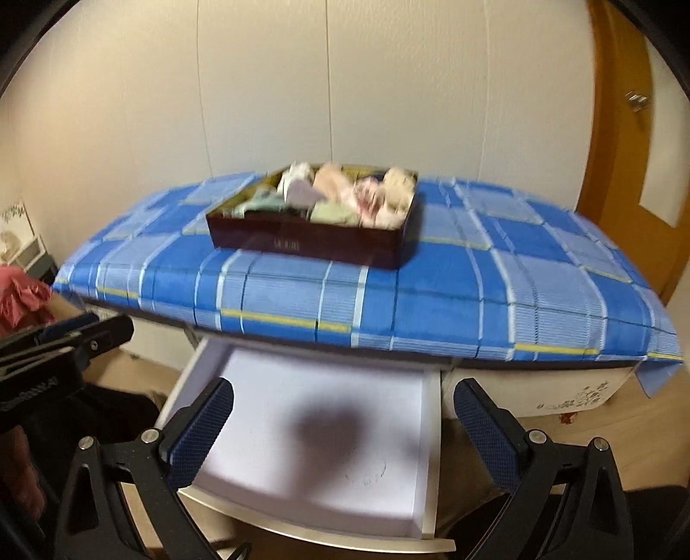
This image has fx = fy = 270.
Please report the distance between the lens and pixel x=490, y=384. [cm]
39.2 cm
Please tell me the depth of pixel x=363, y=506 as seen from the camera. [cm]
32.3 cm
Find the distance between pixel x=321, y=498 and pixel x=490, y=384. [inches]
13.4 in
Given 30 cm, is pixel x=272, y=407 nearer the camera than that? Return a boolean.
false
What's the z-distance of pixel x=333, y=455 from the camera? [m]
0.393 m
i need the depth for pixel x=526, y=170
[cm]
53.5 cm
